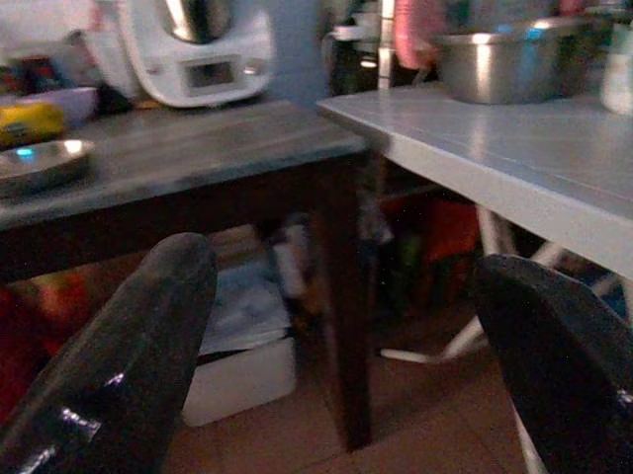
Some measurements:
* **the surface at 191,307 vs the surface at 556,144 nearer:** the surface at 191,307
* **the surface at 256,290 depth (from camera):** 37.9 inches
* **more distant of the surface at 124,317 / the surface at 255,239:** the surface at 255,239
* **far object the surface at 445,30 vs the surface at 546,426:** the surface at 445,30
